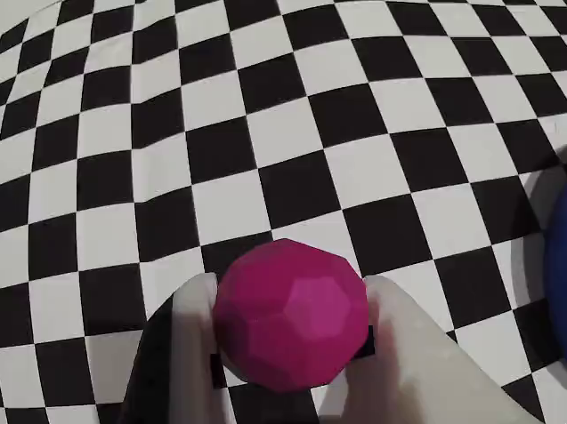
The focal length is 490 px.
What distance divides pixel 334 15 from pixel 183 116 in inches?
2.57

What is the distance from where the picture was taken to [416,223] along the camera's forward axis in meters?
0.131

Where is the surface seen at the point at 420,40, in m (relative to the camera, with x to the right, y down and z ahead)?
(0.049, -0.062, 0.161)

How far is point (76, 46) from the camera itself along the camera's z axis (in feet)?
0.585

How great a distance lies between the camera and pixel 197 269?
0.432 feet

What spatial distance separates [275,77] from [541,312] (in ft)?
0.367

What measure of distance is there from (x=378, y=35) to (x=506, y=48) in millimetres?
53

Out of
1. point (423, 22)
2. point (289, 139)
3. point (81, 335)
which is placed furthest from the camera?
point (423, 22)

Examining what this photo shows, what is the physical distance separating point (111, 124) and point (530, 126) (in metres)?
0.145

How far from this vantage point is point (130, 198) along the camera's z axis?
0.476 ft

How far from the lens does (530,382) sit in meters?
0.112

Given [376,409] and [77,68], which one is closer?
[376,409]

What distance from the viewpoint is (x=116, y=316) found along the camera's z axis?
0.418 ft

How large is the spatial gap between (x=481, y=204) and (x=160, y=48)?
128 mm

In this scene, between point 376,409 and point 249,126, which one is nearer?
point 376,409

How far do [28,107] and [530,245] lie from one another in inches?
7.39

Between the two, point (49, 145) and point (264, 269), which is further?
point (49, 145)

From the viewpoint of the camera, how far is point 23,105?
0.166 metres

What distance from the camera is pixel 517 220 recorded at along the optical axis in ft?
0.436

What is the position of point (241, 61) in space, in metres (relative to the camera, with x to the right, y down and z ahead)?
(-0.015, -0.052, 0.162)

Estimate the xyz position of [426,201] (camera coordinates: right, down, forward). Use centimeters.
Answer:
(4.0, -0.3, 13.4)

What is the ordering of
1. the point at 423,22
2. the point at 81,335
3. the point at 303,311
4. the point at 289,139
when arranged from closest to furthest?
the point at 303,311 → the point at 81,335 → the point at 289,139 → the point at 423,22

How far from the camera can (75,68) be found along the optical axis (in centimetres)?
17.1
